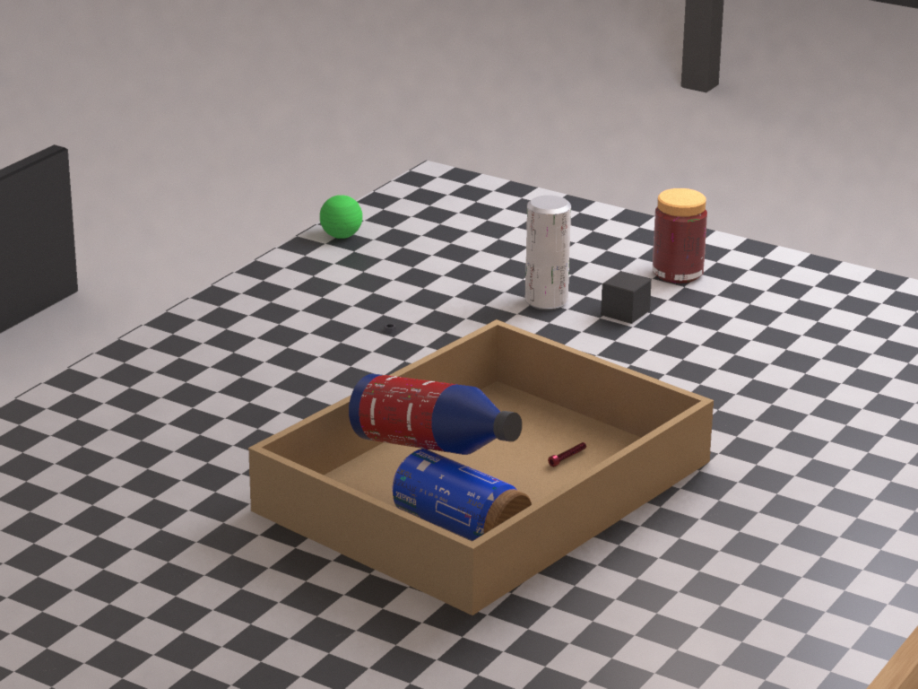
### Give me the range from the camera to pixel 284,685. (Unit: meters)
~2.11 m

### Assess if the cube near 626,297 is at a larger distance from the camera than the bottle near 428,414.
yes

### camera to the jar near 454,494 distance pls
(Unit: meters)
~2.30 m

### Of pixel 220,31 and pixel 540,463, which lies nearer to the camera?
pixel 540,463

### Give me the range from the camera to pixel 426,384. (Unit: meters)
~2.35 m

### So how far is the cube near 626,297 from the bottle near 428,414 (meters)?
~0.53 m

